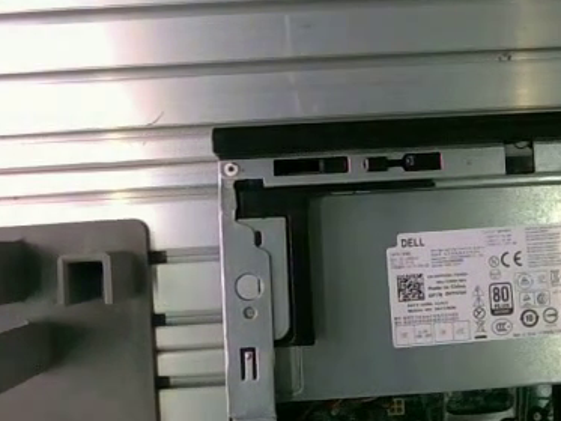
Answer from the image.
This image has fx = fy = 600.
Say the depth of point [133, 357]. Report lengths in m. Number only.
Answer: 0.377
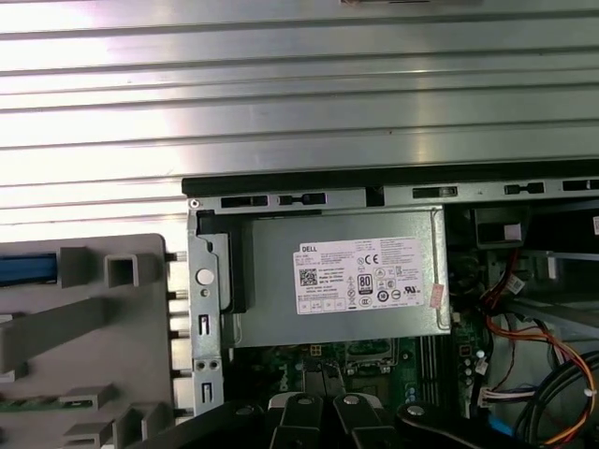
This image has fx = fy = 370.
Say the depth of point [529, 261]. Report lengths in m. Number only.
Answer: 0.371
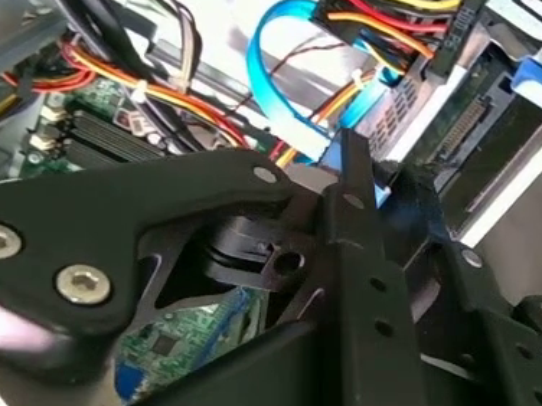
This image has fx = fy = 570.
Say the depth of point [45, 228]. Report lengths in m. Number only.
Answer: 0.079
